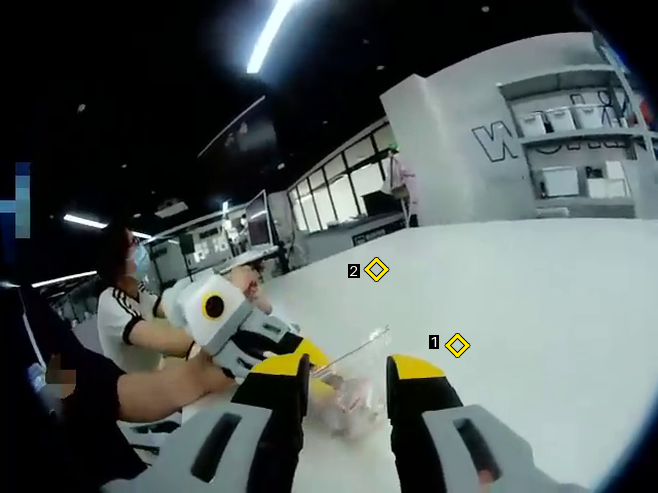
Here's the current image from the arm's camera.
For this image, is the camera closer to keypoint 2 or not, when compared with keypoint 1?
no
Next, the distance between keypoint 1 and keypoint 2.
~0.44 m
